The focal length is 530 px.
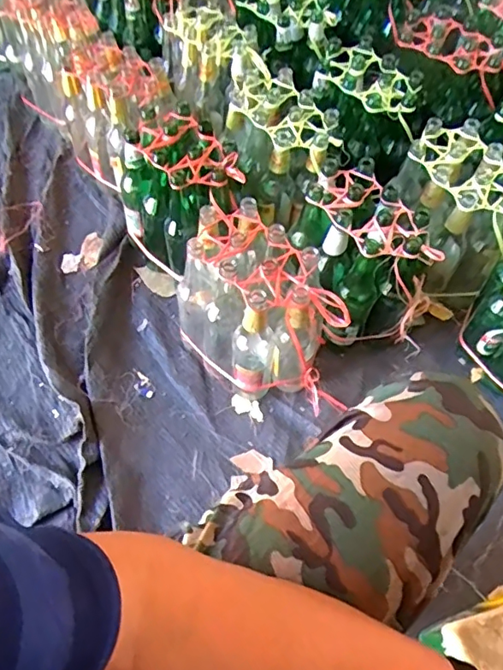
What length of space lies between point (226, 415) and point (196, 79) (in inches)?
28.76

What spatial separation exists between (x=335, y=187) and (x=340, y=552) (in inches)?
26.47

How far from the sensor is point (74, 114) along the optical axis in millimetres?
1159

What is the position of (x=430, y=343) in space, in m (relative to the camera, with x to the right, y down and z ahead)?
(0.341, 0.017, 1.012)

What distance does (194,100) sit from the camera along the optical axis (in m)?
1.159

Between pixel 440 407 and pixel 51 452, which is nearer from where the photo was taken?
pixel 440 407

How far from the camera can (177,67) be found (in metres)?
1.207

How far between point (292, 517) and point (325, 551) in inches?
1.32

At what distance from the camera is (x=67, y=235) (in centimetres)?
113.2

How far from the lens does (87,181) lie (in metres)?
1.247

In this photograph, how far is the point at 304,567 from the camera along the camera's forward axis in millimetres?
384

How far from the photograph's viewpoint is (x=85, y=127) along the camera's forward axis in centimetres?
112.3

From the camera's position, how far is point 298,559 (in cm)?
38.7

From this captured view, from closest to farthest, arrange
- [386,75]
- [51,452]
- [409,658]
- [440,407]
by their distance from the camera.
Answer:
[409,658] → [440,407] → [51,452] → [386,75]

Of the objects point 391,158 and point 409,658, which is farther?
point 391,158

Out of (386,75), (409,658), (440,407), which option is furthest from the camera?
(386,75)

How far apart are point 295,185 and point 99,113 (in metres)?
0.435

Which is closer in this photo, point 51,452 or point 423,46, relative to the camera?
point 51,452

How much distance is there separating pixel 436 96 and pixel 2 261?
0.962m

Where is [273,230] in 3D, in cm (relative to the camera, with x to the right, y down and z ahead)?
(3.4, -16.4, 83.2)

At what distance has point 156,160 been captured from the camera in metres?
0.927

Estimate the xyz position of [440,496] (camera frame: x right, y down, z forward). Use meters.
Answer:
(0.140, 0.119, 0.392)

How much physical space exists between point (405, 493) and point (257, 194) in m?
0.752
